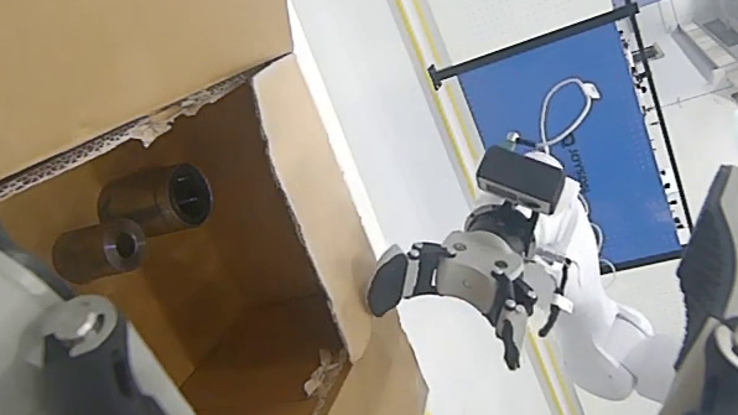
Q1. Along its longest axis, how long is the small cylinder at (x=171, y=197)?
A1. 8.3 centimeters

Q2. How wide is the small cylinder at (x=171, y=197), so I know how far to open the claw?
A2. 5.1 centimeters

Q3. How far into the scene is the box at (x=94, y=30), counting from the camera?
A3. 27.7 centimeters

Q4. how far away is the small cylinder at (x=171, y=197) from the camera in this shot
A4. 43.2 centimeters

